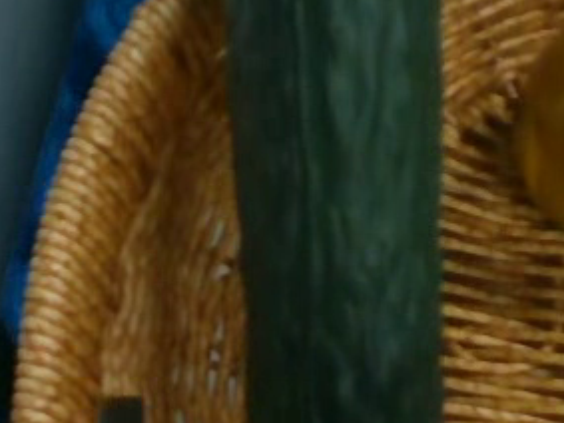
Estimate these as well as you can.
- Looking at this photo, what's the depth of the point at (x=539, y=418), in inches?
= 10.8
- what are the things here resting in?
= they're in a woven wicker basket.
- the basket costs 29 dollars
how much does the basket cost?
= it costs 29 dollars.
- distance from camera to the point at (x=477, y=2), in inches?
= 11.2
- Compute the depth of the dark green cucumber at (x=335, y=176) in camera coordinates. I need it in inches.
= 8.2
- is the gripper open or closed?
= can't tell from this view
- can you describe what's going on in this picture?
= a long dark green cucumber lies in a tan woven wicker basket. part of something orange-yellow and rounded shows at the right edge, and there's some blue material outside the basket on the left. the picture is a bit blurry and close up.
